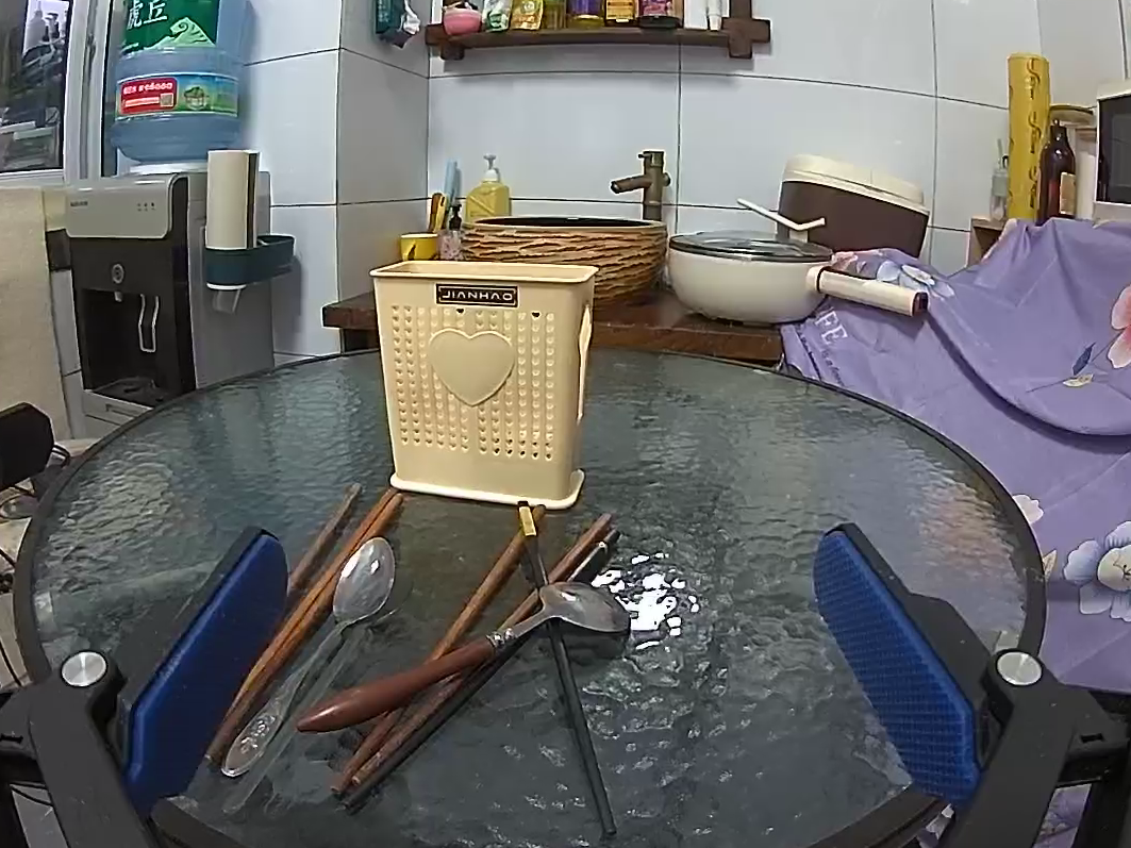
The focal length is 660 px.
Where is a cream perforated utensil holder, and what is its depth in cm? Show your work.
Position in the image: (485, 385)
Edge pixels: (383, 375), (583, 388)
Apparent span = sqrt((583 - 383)^2 + (388 - 375)^2) = 200 px
Physical span: about 13.6 cm
Distance from the camera = focal length * physical span / apparent span = 660 * 13.6 / 200 = 44.9 cm
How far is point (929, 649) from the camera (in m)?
0.075
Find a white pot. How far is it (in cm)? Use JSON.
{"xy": [745, 285], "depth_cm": 97.7}
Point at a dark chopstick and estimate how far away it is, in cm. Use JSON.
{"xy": [570, 687], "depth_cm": 26.2}
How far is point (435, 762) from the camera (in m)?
0.215
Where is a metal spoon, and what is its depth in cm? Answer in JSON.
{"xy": [348, 603], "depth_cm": 30.5}
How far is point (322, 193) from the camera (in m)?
1.171
